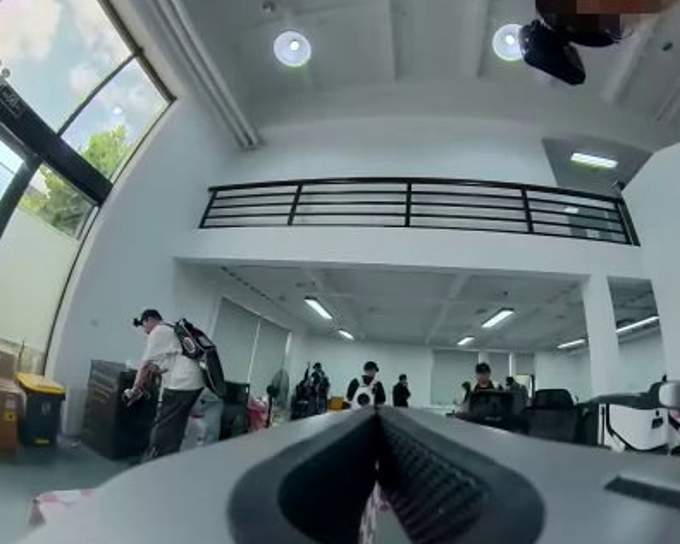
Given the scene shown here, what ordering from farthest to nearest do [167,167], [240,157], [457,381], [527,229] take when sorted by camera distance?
1. [457,381]
2. [240,157]
3. [167,167]
4. [527,229]

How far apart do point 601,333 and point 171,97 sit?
20.722 ft

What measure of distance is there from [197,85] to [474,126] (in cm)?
428.7

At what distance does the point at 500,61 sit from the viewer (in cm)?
325.0

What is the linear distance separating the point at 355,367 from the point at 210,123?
21.189 ft

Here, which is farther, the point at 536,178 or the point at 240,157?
the point at 240,157

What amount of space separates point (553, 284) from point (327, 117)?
4.297 m

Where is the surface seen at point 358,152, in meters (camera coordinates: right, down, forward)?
(0.259, -1.806, 3.710)

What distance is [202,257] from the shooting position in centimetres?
328.7

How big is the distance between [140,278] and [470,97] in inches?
218.73

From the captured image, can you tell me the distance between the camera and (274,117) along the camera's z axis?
4243 millimetres

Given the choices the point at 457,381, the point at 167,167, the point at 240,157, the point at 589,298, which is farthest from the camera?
the point at 457,381

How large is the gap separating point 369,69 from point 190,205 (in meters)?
3.698

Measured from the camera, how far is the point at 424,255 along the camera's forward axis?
8.555 feet

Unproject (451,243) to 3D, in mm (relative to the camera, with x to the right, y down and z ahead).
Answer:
(1177, -308, 2577)

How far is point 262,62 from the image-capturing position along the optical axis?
381.9 centimetres

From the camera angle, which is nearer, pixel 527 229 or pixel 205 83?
pixel 527 229

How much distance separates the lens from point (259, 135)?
428.1cm

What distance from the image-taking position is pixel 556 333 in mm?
4799

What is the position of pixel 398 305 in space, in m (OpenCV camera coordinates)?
(1.033, 0.599, 4.489)

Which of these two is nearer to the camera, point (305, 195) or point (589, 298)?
point (589, 298)

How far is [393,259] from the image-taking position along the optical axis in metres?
2.670

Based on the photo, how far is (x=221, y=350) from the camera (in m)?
4.503
